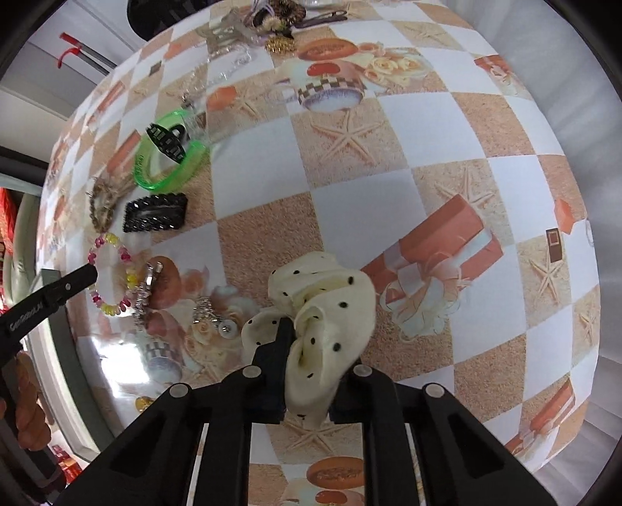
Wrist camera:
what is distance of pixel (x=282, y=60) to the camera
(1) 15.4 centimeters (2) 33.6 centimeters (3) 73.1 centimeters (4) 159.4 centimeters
1
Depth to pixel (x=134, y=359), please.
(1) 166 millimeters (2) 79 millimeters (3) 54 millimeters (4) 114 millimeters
1
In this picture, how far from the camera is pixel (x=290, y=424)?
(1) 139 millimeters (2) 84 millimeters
1
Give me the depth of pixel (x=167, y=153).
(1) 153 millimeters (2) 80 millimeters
1
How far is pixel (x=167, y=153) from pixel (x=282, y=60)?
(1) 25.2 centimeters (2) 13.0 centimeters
2
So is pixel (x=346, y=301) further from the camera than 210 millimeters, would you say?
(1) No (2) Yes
1
